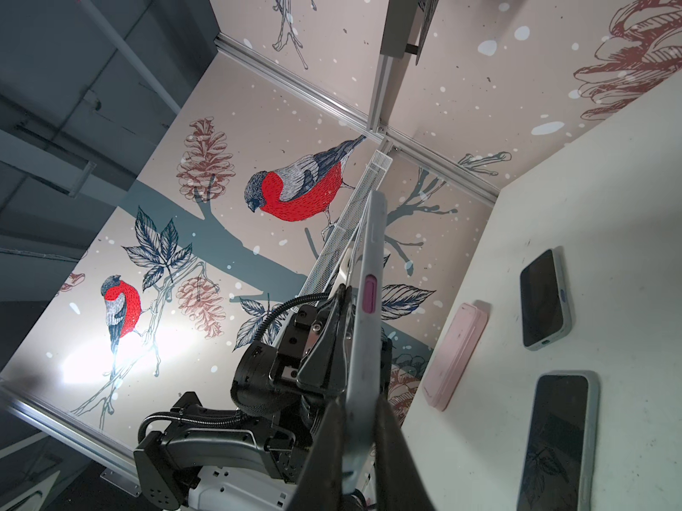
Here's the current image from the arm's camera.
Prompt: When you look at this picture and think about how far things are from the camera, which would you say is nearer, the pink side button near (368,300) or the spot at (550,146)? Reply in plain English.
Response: Closer: the pink side button near (368,300)

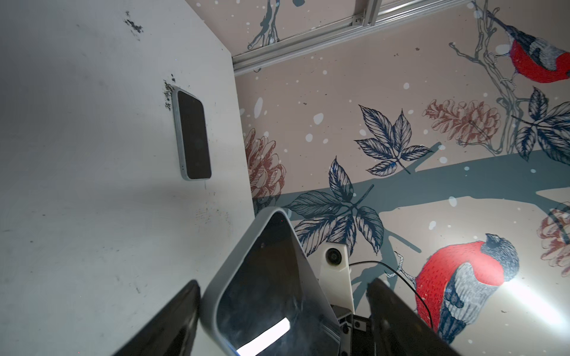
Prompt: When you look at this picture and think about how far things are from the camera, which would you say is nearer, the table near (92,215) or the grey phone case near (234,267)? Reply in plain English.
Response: Closer: the grey phone case

